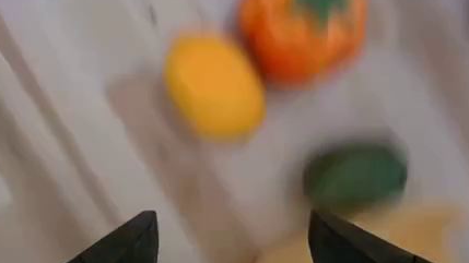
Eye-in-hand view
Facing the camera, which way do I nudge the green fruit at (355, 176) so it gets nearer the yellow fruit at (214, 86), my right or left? right
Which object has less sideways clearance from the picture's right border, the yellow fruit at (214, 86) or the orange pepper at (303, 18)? the orange pepper
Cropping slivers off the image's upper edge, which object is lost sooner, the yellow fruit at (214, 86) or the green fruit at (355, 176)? the yellow fruit
